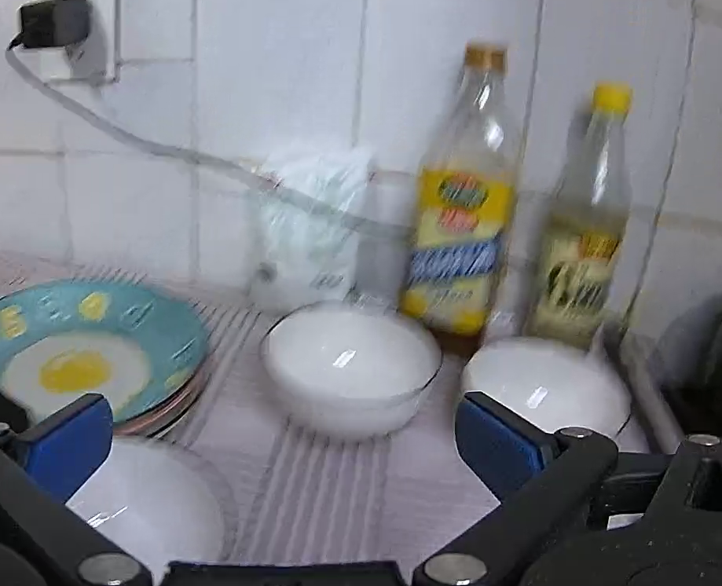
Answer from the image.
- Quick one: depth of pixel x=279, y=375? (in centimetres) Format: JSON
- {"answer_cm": 36.8}
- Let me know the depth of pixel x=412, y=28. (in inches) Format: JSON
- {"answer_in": 18.2}
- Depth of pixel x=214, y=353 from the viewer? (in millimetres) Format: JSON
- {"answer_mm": 477}
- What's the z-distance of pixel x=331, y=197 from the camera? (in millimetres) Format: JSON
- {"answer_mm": 506}
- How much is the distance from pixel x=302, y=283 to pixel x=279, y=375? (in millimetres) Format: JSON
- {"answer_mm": 162}
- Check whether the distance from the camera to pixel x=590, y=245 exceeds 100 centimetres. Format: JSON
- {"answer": false}
